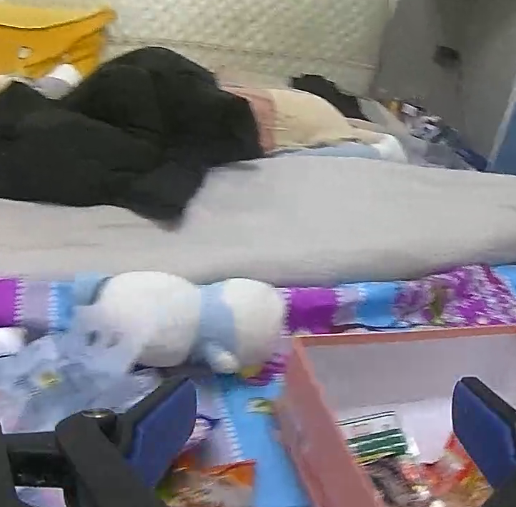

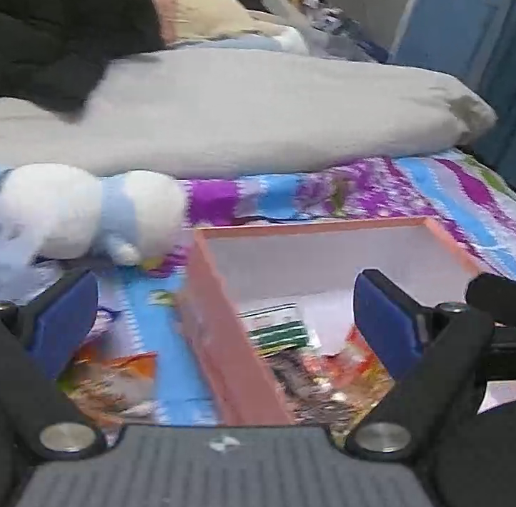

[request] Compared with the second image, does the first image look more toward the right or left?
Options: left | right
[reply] left
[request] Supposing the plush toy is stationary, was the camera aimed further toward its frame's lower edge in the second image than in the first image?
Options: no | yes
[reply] yes
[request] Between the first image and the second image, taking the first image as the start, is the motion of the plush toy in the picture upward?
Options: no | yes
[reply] yes
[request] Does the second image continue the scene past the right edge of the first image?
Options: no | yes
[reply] yes
